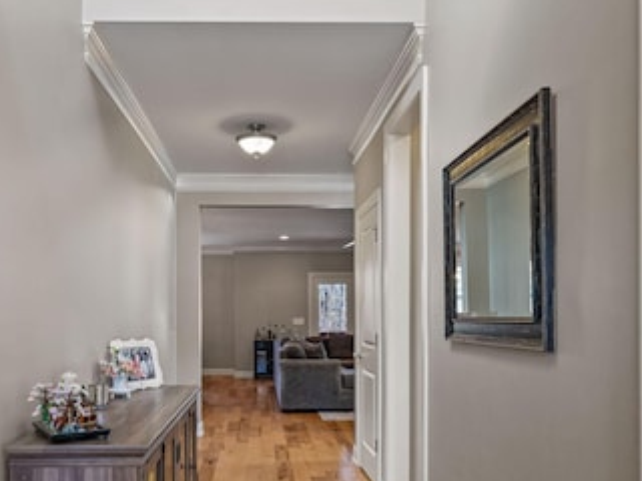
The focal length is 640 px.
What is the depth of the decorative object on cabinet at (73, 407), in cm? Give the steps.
Edge pixels: (28, 402), (98, 402)
Physical size ≈ 24.3 cm
Apparent size = 98 - 28 = 70 px
Depth = focal length · physical size / apparent size = 640 · 24.3 / 70 = 222.2 cm
